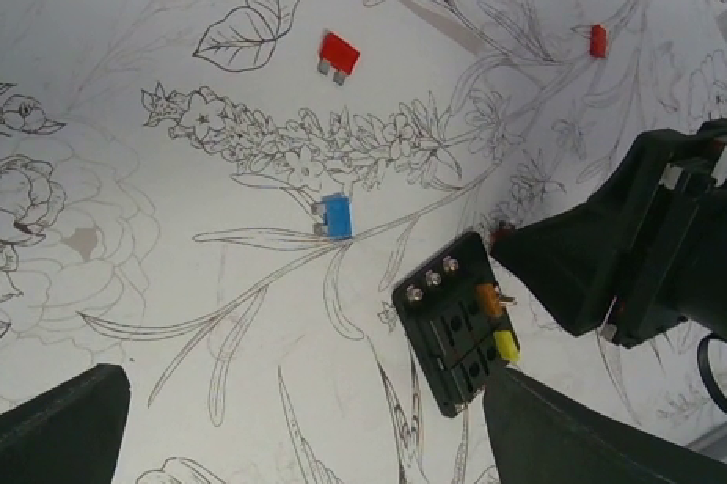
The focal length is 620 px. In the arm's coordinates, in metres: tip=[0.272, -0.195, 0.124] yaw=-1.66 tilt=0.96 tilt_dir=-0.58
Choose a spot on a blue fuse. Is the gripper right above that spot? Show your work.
Blue fuse: at (333, 208)
Spot straight below the gripper: (134, 331)
Offset right in the image ≈ 0.097 m
Offset up in the image ≈ 0.053 m
Image right, in the arm's axes = (cos(yaw), sin(yaw)) = (cos(-1.66), sin(-1.66)) = (-0.089, -0.996)
Image up, in the arm's axes = (-sin(yaw), cos(yaw)) = (0.996, -0.089)
Move = offset right * image right + offset up * image up = 0.097 * (-0.089, -0.996) + 0.053 * (0.996, -0.089) = (0.044, -0.101) m
New position = tip + move = (0.272, -0.195) + (0.044, -0.101) = (0.316, -0.296) m
Distance to move = sqrt(0.044^2 + (-0.101)^2) = 0.110 m
Lined up (within 0.02 m)? 0.110 >= 0.02, so no
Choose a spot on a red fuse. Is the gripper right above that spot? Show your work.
Red fuse: at (339, 57)
Spot straight below the gripper: (134, 331)
Offset right in the image ≈ 0.098 m
Offset up in the image ≈ 0.124 m
Image right, in the arm's axes = (cos(yaw), sin(yaw)) = (cos(-1.66), sin(-1.66)) = (-0.089, -0.996)
Image up, in the arm's axes = (-sin(yaw), cos(yaw)) = (0.996, -0.089)
Move = offset right * image right + offset up * image up = 0.098 * (-0.089, -0.996) + 0.124 * (0.996, -0.089) = (0.115, -0.109) m
New position = tip + move = (0.272, -0.195) + (0.115, -0.109) = (0.387, -0.304) m
Distance to move = sqrt(0.115^2 + (-0.109)^2) = 0.158 m
Lined up (within 0.02 m)? 0.158 >= 0.02, so no
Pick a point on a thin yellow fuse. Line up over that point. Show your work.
Thin yellow fuse: at (507, 348)
Spot straight below the gripper: (134, 331)
Offset right in the image ≈ 0.197 m
Offset up in the image ≈ -0.021 m
Image right, in the arm's axes = (cos(yaw), sin(yaw)) = (cos(-1.66), sin(-1.66)) = (-0.089, -0.996)
Image up, in the arm's axes = (-sin(yaw), cos(yaw)) = (0.996, -0.089)
Move = offset right * image right + offset up * image up = 0.197 * (-0.089, -0.996) + (-0.021) * (0.996, -0.089) = (-0.038, -0.194) m
New position = tip + move = (0.272, -0.195) + (-0.038, -0.194) = (0.234, -0.389) m
Distance to move = sqrt((-0.038)^2 + (-0.194)^2) = 0.198 m
Lined up before the move (within 0.02 m)? 0.198 >= 0.02, so no
